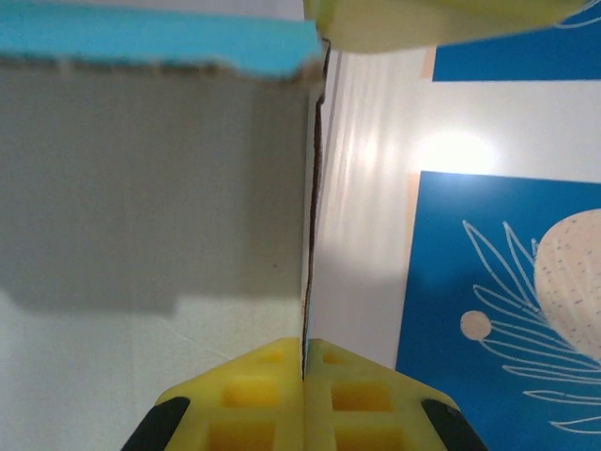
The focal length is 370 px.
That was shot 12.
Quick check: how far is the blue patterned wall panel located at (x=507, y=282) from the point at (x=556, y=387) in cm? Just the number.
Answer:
12.8
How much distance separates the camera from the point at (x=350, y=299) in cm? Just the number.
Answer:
50.9
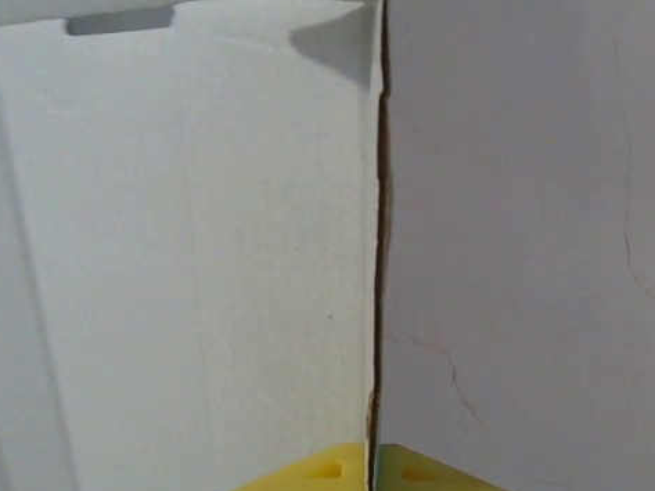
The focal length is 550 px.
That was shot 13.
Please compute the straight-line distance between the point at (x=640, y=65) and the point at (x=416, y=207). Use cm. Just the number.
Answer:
20.7
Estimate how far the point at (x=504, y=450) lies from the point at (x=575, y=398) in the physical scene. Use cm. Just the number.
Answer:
7.0
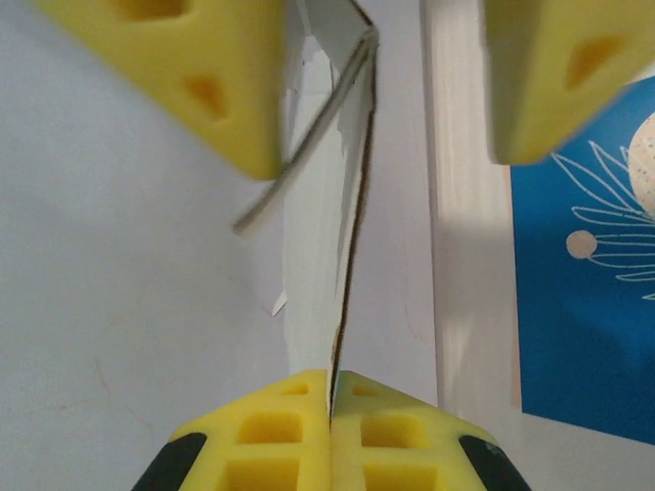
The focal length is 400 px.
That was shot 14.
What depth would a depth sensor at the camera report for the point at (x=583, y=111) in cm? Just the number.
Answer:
5.4
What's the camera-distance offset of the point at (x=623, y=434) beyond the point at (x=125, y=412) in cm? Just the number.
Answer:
9.3
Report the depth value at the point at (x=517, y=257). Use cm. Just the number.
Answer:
57.6
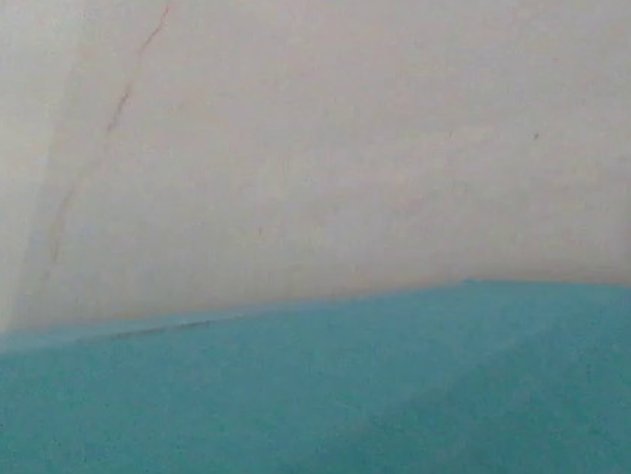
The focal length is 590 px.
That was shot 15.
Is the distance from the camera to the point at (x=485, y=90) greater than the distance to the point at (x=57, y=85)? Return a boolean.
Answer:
false
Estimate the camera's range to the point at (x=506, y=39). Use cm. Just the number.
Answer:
13.0
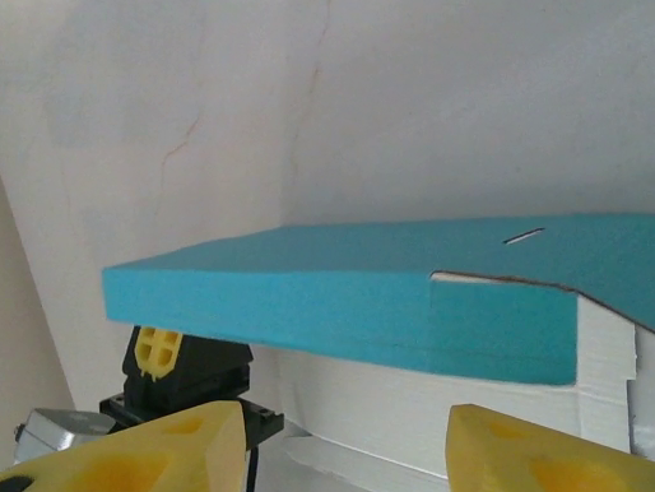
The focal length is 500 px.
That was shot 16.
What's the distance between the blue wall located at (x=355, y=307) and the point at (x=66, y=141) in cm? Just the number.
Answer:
51.8
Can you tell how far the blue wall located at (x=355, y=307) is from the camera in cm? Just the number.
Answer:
14.5
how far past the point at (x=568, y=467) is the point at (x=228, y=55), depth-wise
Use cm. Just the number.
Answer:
28.4
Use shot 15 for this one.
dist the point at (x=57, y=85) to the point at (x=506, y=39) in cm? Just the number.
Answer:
16.3
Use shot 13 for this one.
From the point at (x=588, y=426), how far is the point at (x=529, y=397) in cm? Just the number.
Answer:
7.0
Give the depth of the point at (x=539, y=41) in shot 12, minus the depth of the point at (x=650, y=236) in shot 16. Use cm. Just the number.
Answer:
29.4
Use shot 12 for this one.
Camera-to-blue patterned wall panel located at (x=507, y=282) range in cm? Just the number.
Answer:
44.9
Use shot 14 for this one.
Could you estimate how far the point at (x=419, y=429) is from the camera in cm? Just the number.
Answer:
6.7
